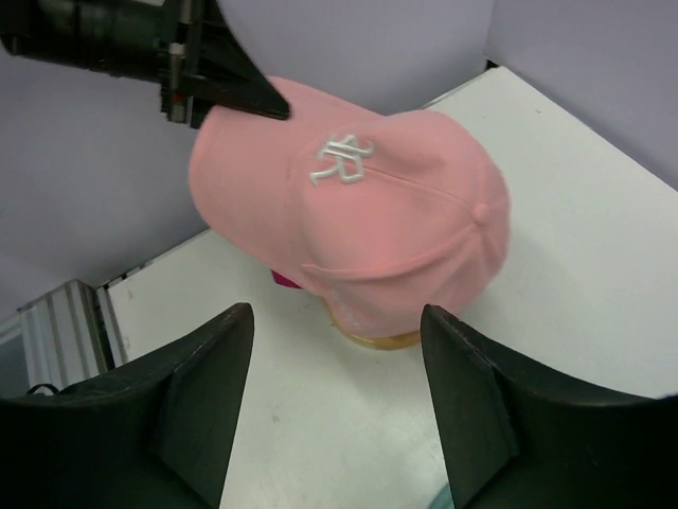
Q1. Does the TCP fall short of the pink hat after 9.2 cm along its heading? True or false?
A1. true

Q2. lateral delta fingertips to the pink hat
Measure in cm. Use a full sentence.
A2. The lateral move that lines the hand up with the pink hat is 3.0 cm to the right.

